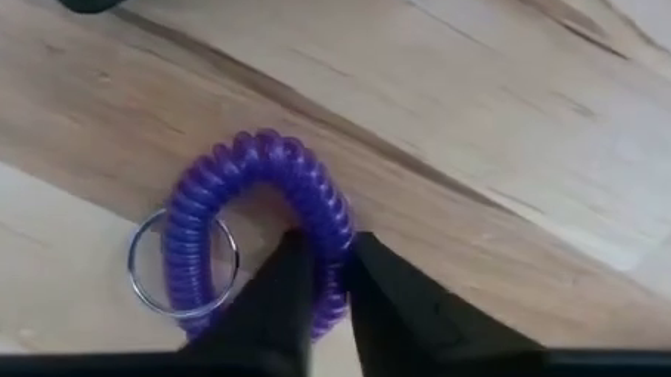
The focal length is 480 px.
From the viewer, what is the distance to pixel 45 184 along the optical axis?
0.090m

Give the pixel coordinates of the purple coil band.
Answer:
[251,221]

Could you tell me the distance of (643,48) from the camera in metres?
0.093

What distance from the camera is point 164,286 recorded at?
10.3 centimetres

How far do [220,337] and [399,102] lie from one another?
0.055 metres

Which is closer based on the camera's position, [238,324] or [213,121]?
[238,324]

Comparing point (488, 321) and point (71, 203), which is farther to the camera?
point (71, 203)

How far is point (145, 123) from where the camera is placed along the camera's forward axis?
8.8 centimetres

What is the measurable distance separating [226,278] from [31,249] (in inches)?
1.63

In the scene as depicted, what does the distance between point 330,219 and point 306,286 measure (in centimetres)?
1.8

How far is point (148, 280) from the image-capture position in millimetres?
102

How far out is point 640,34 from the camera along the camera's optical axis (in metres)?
0.092

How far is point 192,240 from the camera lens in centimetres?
9.4

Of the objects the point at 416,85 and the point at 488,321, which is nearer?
the point at 488,321

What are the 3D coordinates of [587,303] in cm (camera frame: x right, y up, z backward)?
(5.8, -2.7, -11.8)

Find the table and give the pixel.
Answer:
[518, 123]

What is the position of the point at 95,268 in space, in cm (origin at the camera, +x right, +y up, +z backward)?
(-5.2, -1.7, -10.0)

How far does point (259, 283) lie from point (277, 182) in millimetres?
21

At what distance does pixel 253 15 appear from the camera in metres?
0.082
